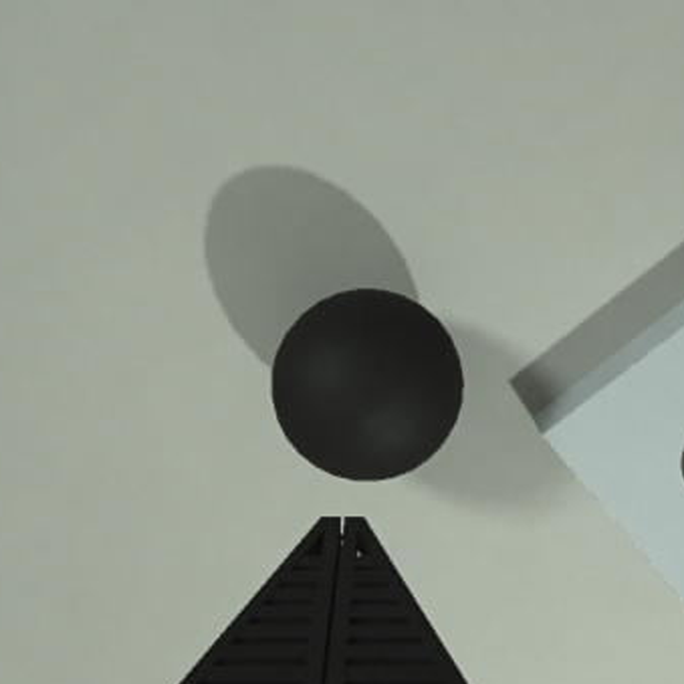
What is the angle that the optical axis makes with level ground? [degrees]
77

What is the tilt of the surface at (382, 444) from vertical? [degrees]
67

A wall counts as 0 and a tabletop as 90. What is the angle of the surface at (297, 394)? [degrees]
49

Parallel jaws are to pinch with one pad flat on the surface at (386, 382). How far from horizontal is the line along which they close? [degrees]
68

